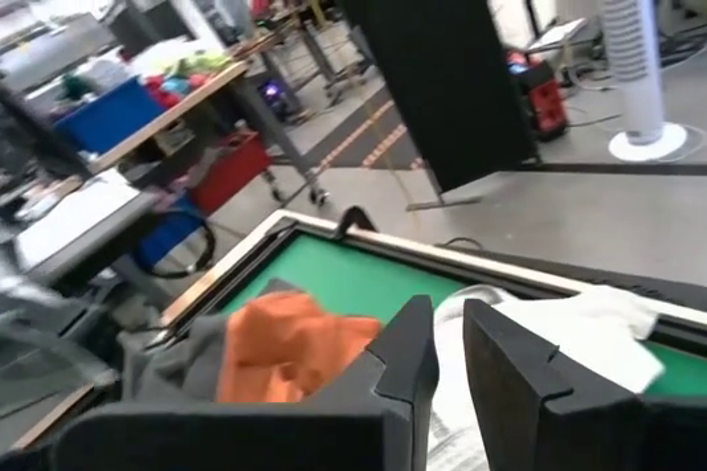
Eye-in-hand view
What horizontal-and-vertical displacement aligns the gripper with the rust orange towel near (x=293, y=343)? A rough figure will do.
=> 131 millimeters to the left, 201 millimeters down
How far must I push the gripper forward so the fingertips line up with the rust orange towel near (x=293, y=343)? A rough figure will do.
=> 289 millimeters
